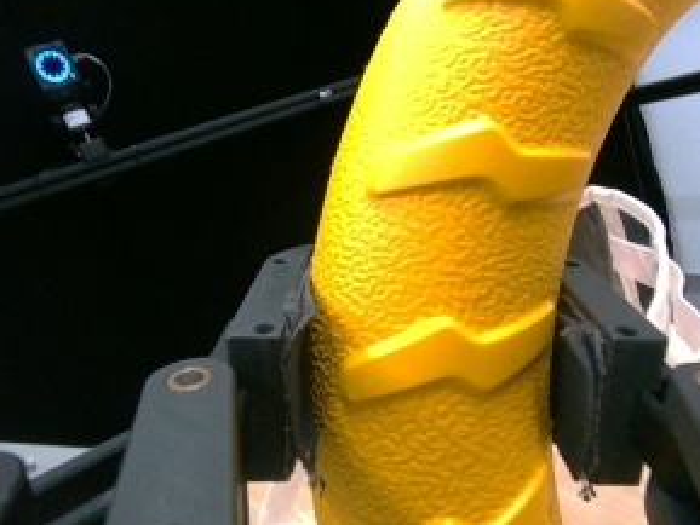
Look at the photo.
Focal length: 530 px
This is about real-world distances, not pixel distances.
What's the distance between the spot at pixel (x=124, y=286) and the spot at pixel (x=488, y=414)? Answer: 119.6 cm.
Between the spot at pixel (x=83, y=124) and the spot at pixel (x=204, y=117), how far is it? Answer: 24.4 cm.
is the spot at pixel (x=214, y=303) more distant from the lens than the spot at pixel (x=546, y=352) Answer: Yes.
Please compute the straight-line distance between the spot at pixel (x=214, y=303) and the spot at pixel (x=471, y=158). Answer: 123.6 cm.
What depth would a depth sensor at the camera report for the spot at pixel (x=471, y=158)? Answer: 6.9 cm.
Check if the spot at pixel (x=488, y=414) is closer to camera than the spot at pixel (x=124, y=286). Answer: Yes.
